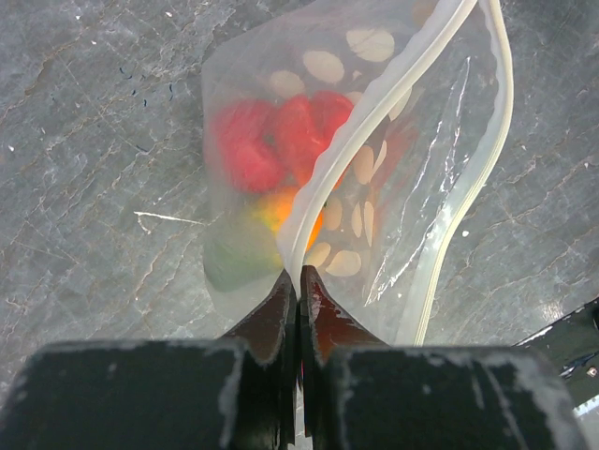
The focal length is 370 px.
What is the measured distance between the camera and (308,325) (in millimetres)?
89

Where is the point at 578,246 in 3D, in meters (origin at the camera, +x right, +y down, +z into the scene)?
(0.312, 0.025, 0.412)

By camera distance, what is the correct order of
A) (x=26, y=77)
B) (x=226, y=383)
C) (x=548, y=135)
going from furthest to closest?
(x=548, y=135)
(x=26, y=77)
(x=226, y=383)

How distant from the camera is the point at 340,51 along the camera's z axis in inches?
13.69

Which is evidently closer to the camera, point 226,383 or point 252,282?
point 226,383

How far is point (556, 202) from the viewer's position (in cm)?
40.2

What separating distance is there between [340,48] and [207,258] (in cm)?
24.1

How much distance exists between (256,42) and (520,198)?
1.049 feet

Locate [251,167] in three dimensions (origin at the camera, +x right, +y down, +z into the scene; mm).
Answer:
(-50, -53, 339)

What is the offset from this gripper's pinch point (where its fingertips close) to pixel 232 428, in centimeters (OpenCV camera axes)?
(-0.4, -0.1, -11.7)

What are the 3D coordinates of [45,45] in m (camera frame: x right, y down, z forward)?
(-0.233, -0.160, 0.323)

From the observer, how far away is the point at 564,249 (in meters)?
0.411

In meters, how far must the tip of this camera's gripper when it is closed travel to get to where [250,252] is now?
0.205

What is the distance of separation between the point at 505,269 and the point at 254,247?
0.920 ft

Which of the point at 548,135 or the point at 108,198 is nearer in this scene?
the point at 108,198

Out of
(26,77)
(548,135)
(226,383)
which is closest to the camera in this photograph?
(226,383)

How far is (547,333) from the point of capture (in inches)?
16.61

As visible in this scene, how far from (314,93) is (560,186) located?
0.952 ft

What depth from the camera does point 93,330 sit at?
14.25 inches

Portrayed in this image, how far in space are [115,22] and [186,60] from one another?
0.069 metres

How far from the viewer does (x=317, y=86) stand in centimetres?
34.4

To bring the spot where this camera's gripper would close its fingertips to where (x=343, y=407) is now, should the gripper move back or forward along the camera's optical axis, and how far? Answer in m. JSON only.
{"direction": "back", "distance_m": 0.117}

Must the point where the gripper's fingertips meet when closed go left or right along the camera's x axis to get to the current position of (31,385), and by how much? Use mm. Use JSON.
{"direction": "left", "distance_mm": 22}

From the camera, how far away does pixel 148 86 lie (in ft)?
1.107

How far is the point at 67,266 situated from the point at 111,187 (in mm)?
89

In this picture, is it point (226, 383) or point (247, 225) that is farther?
point (247, 225)

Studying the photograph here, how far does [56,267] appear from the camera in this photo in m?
0.350
